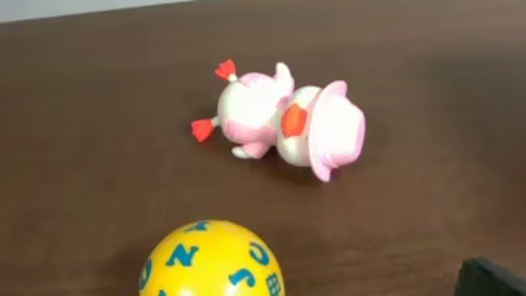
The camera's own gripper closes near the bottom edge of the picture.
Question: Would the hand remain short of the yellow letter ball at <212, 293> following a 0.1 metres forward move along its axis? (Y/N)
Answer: N

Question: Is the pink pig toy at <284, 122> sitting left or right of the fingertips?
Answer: right

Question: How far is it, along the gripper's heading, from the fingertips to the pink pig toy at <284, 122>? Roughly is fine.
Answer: 21 centimetres

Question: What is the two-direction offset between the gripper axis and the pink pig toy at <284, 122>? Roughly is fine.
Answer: 4 centimetres to the right, 7 centimetres down

